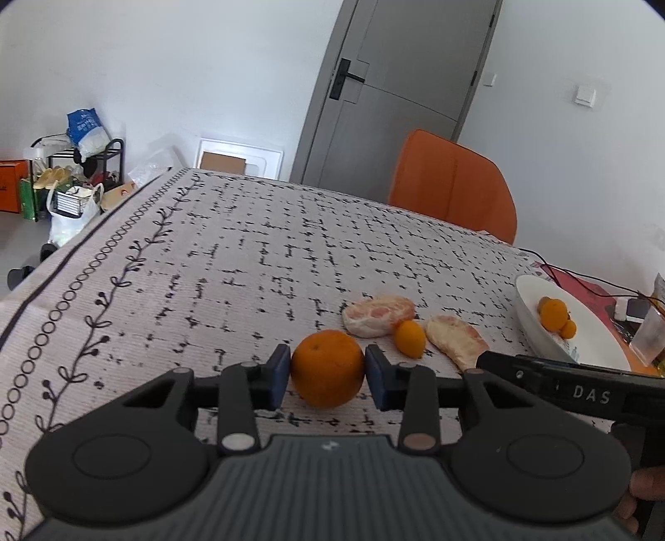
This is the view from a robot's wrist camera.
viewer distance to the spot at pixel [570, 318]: 33 centimeters
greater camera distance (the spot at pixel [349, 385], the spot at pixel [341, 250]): The spot at pixel [341, 250]
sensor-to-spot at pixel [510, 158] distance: 120 centimeters
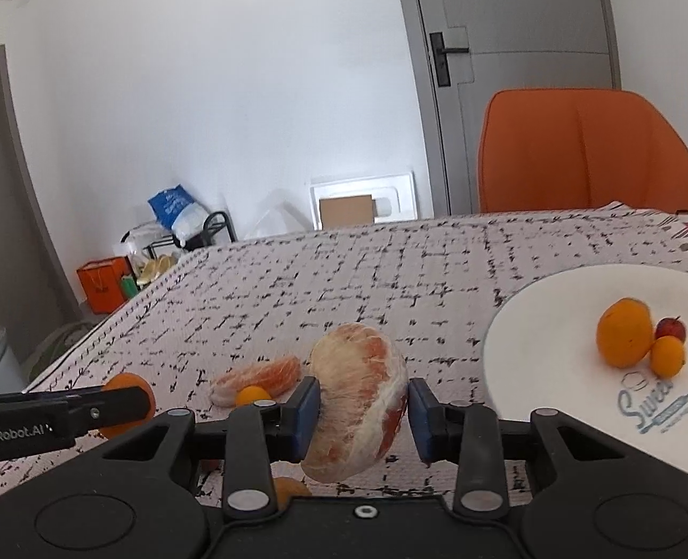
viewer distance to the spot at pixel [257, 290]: 41 centimeters
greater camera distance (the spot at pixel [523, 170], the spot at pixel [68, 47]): The spot at pixel [68, 47]
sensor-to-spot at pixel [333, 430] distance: 11 centimeters
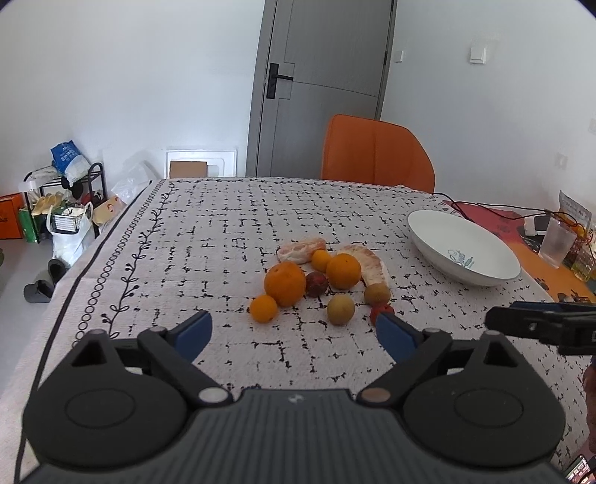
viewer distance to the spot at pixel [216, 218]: 40 centimeters
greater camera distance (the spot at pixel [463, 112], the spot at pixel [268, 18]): The spot at pixel [268, 18]
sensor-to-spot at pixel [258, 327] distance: 24 centimeters
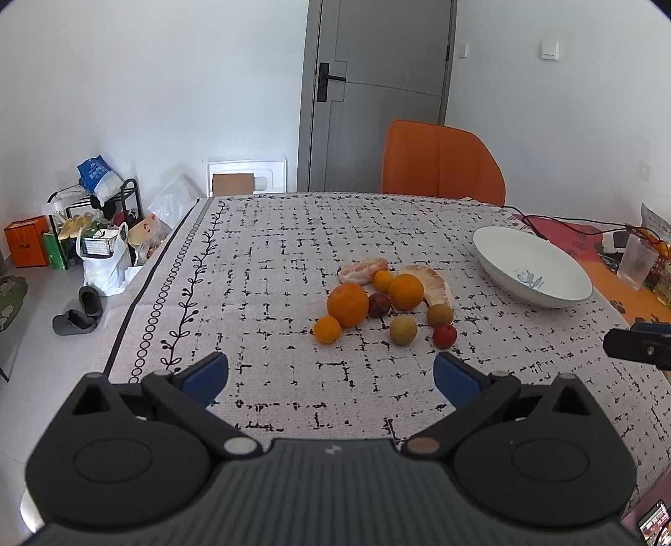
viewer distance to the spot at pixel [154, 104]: 135 centimeters
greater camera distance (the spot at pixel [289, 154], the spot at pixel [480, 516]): The spot at pixel [289, 154]
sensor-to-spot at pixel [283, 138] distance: 163 centimeters
